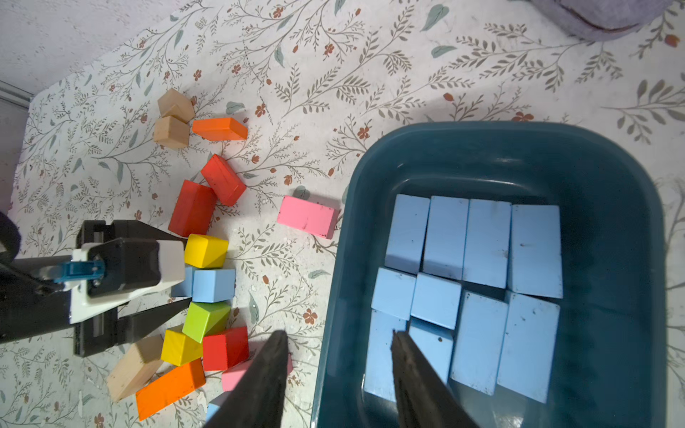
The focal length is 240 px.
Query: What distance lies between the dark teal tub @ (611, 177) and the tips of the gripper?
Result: around 17.6 cm
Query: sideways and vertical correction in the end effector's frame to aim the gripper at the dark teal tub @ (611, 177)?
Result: 15.6 cm to the right, 4.1 cm up
